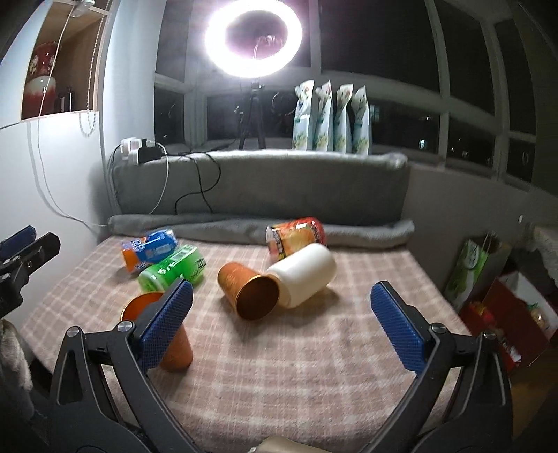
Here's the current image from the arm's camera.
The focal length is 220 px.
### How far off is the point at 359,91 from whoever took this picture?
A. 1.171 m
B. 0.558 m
B. 0.558 m

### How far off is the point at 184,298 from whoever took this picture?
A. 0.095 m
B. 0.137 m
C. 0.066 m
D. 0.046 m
A. 0.095 m

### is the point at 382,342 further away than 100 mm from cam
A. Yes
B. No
A. Yes

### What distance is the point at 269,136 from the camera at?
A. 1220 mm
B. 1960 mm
A. 1220 mm

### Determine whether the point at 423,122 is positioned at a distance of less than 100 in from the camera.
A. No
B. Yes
B. Yes

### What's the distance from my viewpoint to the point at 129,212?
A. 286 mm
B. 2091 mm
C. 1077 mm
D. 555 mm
D. 555 mm

